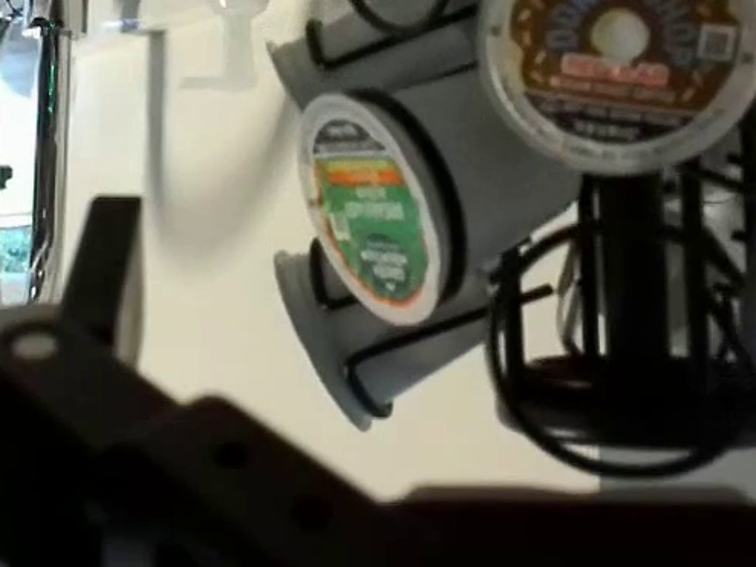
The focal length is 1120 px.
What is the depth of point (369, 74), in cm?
27.4
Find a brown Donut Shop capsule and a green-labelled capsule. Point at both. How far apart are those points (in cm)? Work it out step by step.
Brown Donut Shop capsule: pixel (626, 36), depth ≈ 20.3 cm
Green-labelled capsule: pixel (372, 213), depth ≈ 23.8 cm
Gap across the image ≈ 5.4 cm
Depth gap = 23.8 - 20.3 = 3.5 cm
Total distance = √(gap across the image² + depth gap²) = √(5.4² + 3.5²) = 6.4 cm
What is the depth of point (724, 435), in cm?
24.2
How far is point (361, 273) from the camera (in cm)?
24.7
